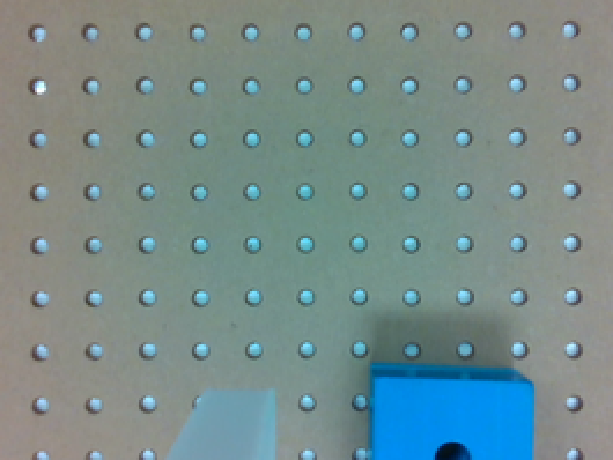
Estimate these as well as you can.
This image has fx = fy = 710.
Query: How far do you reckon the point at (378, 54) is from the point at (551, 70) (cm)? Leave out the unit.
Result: 8.1
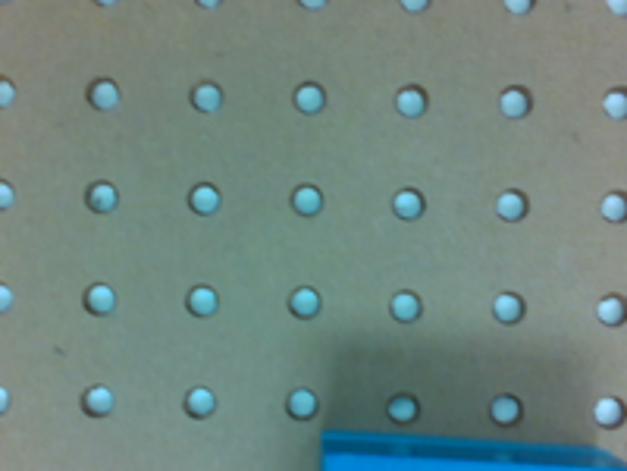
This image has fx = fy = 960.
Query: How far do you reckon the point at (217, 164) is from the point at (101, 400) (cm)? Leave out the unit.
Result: 6.3
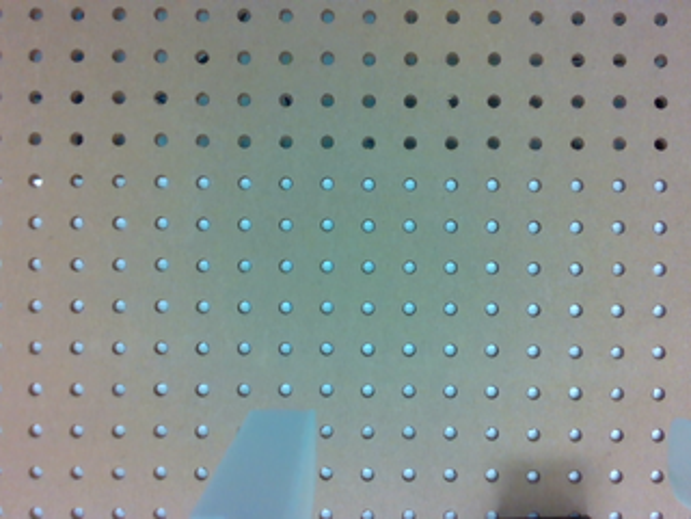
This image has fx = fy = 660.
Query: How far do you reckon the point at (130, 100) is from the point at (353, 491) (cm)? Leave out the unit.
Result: 27.0
